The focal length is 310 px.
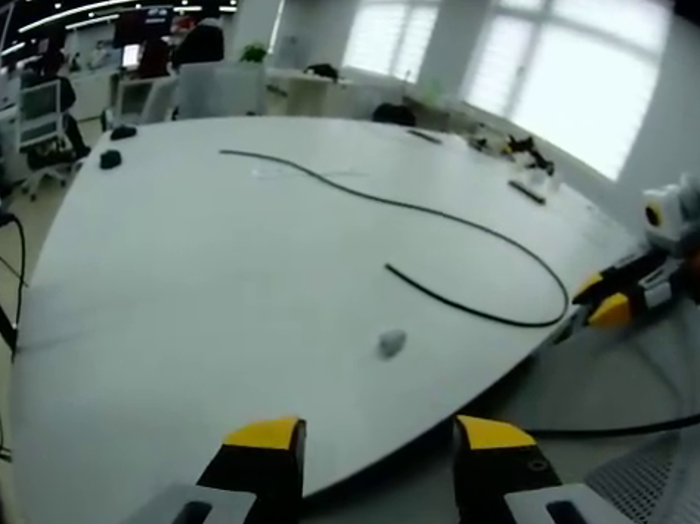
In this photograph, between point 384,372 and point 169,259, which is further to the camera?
point 169,259

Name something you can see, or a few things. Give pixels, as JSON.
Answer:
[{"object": "small grey cable gland", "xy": [390, 344]}]

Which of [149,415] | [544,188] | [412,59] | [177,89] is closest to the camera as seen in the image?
[149,415]

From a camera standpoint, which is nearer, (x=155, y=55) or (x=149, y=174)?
(x=149, y=174)

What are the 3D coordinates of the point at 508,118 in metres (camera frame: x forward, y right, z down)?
(2.207, 1.309, -1.242)

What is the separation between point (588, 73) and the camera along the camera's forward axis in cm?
153.3

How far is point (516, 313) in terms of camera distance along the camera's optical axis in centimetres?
44.4

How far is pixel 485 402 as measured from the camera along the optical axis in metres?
0.313

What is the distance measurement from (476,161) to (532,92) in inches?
59.42

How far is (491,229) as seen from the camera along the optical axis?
0.683 m

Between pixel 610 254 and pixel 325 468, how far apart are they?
1155mm

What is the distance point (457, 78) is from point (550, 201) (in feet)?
6.695

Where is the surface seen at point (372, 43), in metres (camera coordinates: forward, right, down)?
(3.261, 0.221, -2.780)

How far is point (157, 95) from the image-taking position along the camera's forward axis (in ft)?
3.244

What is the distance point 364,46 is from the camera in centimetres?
338.7

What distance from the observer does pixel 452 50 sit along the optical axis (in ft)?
7.991

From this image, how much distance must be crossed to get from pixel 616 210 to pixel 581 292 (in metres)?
2.124

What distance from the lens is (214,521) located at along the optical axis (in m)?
0.042
